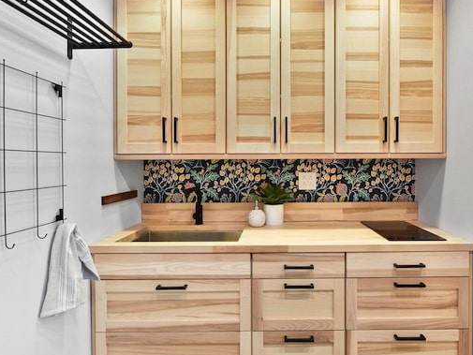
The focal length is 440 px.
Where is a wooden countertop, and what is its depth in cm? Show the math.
Pixel: (278, 240)
Edges: (90, 245), (472, 243)
Size in pixels = sqrt((472 - 90)^2 + (245 - 243)^2) = 382 px
True size ≈ 190.6 cm
Depth = focal length * true size / size in pixels = 440 * 190.6 / 382 = 219.5 cm
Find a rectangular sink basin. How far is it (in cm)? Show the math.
Pixel: (189, 236)
Edges: (132, 240), (240, 235)
Size in pixels = sqrt((240 - 132)^2 + (240 - 235)^2) = 108 px
True size ≈ 62.6 cm
Depth = focal length * true size / size in pixels = 440 * 62.6 / 108 = 255.0 cm
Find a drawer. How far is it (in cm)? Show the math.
Pixel: (172, 305)
Edges: (96, 305), (249, 305)
Size in pixels = 249 - 96 = 153 px
True size ≈ 73.5 cm
Depth = focal length * true size / size in pixels = 440 * 73.5 / 153 = 211.4 cm
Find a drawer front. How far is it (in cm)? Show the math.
Pixel: (173, 265)
Edges: (96, 265), (250, 265)
Size in pixels = 250 - 96 = 154 px
True size ≈ 73.2 cm
Depth = focal length * true size / size in pixels = 440 * 73.2 / 154 = 209.1 cm
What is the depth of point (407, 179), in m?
2.763
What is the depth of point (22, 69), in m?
1.615
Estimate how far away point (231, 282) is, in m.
2.105
